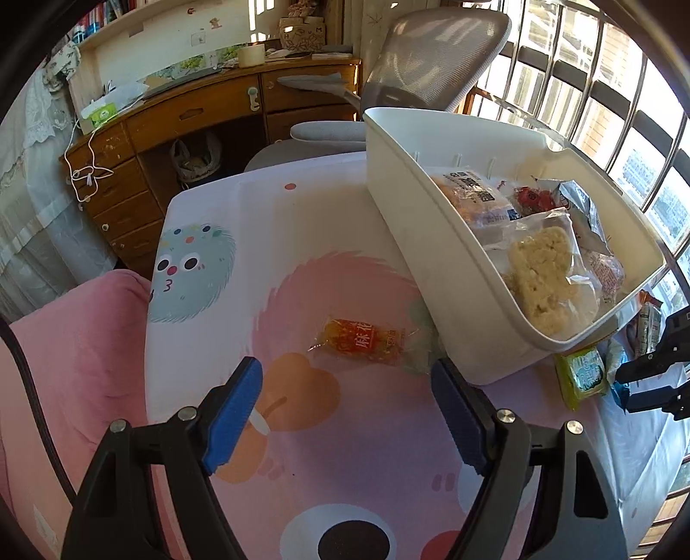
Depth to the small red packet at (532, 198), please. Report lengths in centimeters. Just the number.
23.6
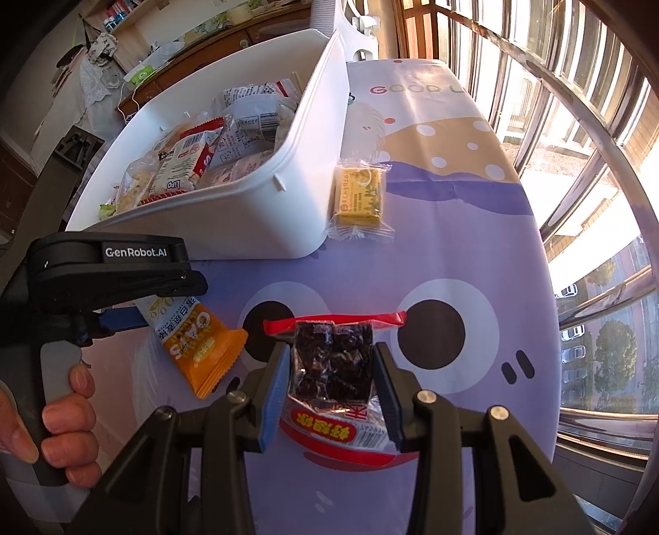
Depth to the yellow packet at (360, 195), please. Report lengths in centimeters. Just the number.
15.0
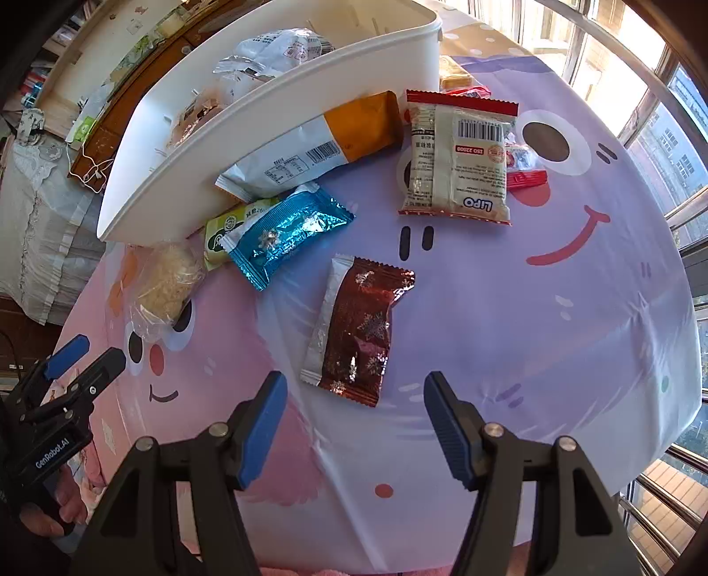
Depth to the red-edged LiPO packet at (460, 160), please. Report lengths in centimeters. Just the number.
13.0
